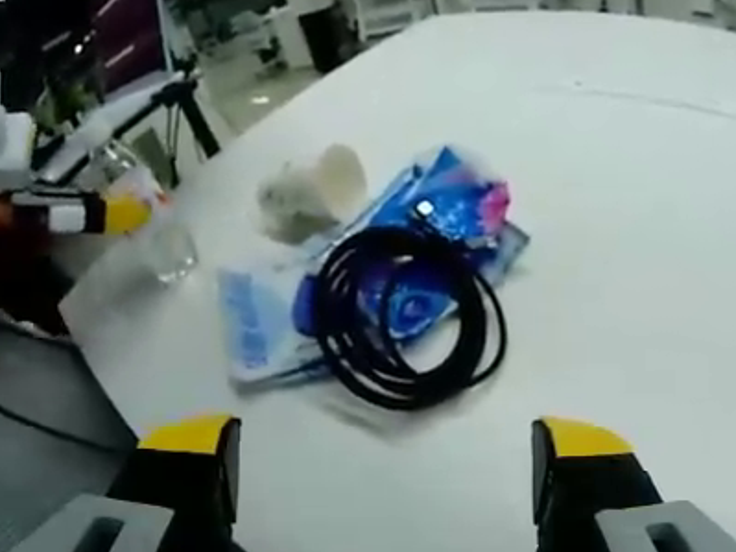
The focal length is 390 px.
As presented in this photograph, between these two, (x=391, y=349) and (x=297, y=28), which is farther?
(x=297, y=28)

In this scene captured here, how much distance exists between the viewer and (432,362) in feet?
0.749

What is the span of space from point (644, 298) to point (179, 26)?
519.1cm

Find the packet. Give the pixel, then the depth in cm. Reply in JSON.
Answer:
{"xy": [397, 266], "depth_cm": 23.3}

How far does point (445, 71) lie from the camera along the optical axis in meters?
0.573

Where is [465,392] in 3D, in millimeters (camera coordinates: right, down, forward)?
(54, 66, 209)

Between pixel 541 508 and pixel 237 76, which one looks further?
pixel 237 76

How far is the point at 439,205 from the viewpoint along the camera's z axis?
0.266 metres

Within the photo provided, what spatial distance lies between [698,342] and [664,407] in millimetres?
51

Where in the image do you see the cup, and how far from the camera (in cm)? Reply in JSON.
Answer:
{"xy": [303, 191], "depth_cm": 30.9}

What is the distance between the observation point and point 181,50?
3799 millimetres

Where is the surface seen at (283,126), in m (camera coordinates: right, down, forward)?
(-0.138, -0.237, 0.584)

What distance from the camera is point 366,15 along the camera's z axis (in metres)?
2.480

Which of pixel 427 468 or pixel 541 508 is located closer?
pixel 541 508

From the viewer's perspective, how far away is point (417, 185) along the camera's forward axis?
0.926ft

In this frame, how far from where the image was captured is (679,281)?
20.2cm

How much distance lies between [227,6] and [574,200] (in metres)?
4.832

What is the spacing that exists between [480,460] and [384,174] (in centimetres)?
29.2

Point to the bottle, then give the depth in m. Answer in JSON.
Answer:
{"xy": [159, 248], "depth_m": 0.329}

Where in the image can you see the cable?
(404,318)

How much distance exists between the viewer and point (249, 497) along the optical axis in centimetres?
19.6
